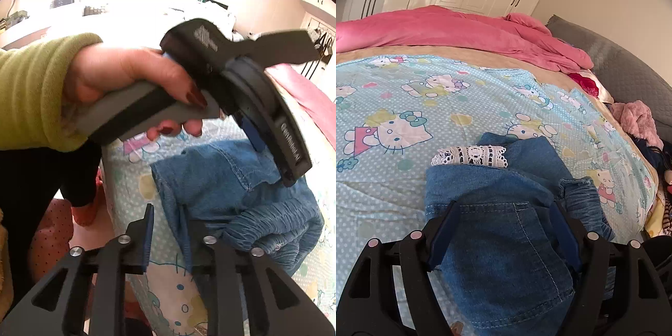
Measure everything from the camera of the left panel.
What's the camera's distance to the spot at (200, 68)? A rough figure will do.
From the viewpoint of this photo, the spot at (200, 68) is 7 cm away.

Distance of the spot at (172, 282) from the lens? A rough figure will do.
The spot at (172, 282) lies at roughly 12 cm from the camera.

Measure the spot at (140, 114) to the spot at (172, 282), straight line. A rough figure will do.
The spot at (140, 114) and the spot at (172, 282) sit about 15 cm from each other.

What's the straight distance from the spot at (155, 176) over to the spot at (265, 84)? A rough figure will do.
The real-world distance between the spot at (155, 176) and the spot at (265, 84) is approximately 13 cm.

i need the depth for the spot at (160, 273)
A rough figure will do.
By my estimate, the spot at (160, 273) is 13 cm from the camera.

